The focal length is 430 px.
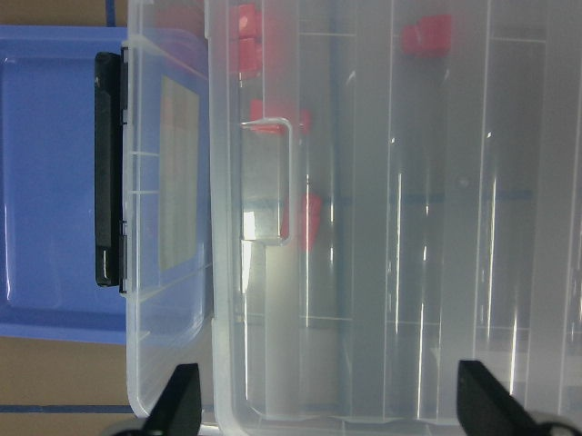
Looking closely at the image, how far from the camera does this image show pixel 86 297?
1.607ft

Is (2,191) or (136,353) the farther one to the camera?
(2,191)

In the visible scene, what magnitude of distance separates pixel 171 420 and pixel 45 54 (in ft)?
1.609

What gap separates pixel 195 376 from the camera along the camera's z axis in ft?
0.486

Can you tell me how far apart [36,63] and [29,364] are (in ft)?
1.139

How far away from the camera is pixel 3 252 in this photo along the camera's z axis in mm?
486

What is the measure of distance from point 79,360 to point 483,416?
48.6 cm

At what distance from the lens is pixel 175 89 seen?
34.4cm

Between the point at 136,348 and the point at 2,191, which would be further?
the point at 2,191

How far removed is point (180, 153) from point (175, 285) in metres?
0.115

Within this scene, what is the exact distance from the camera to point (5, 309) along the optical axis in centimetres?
48.7

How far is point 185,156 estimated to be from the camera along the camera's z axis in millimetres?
371

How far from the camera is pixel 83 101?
47.1 cm

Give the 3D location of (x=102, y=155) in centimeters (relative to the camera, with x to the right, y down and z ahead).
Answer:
(-14.7, -4.6, 31.9)

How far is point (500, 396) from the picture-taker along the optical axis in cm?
13.0

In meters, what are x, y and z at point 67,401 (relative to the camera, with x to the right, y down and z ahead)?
(-0.273, 0.220, 0.502)

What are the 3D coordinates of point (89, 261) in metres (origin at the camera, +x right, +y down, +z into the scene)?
(-0.239, 0.051, 0.486)

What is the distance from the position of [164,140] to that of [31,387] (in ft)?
1.237

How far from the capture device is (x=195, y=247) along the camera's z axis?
15.93 inches

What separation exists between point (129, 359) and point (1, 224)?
0.295 meters

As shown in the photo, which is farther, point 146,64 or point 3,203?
point 3,203
